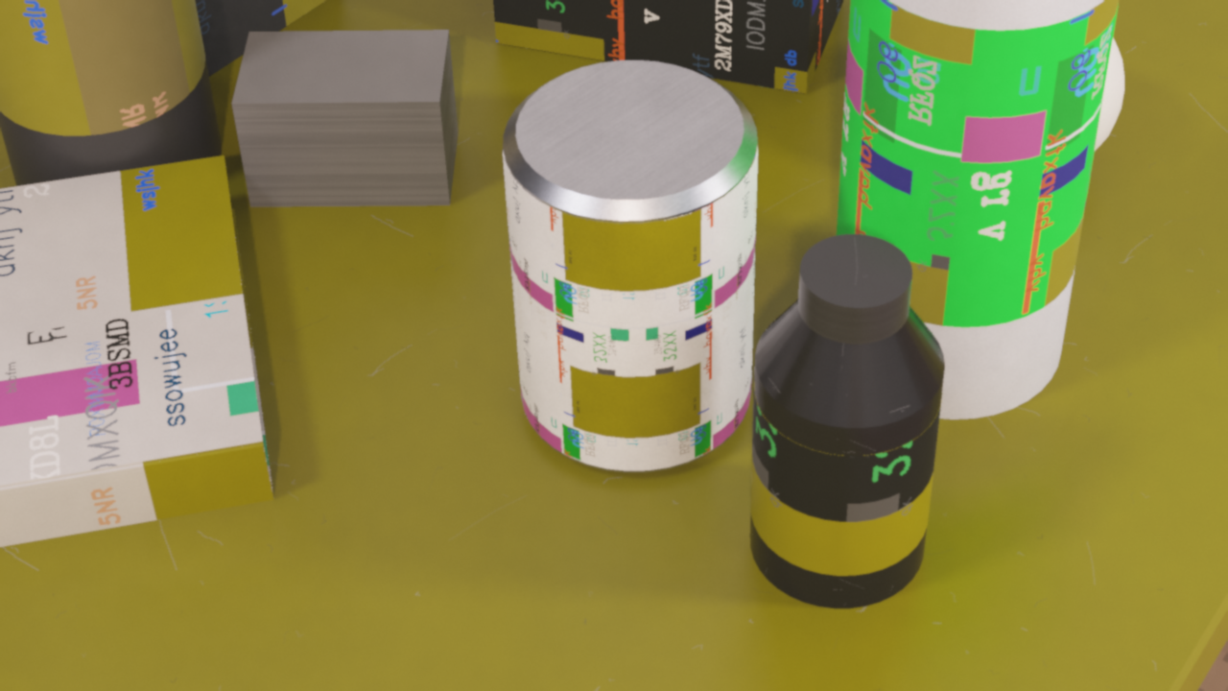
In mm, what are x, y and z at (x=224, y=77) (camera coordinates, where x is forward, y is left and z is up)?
(829, 150, 104)

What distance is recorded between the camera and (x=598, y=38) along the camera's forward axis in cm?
82.3

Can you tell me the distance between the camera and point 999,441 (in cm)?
67.7

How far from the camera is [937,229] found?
0.63 metres

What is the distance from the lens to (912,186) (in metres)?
0.63

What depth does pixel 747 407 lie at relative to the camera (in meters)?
0.68

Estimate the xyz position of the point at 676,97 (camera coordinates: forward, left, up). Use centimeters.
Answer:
(63.0, -1.8, 7.3)

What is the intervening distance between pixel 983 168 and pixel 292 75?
0.26m

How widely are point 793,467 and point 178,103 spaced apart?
28.1 centimetres

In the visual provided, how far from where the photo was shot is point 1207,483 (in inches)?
26.07

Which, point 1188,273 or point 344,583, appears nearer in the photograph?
point 344,583

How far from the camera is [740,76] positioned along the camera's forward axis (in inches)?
32.07

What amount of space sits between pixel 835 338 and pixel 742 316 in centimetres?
7.8

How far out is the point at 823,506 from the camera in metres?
0.60

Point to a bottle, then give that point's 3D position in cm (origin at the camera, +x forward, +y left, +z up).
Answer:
(845, 429), at (57.8, -6.2, -2.3)

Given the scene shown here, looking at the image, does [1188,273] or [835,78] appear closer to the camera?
[1188,273]

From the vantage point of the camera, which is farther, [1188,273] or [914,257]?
[1188,273]

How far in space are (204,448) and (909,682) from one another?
0.725ft
